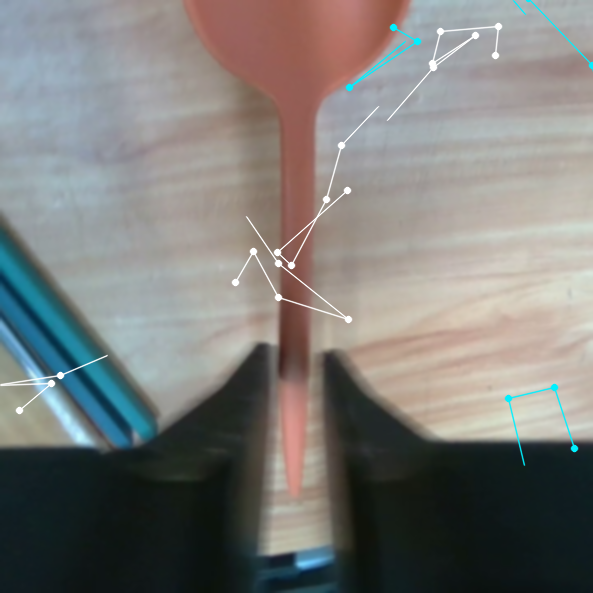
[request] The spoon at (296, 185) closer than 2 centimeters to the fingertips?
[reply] No.
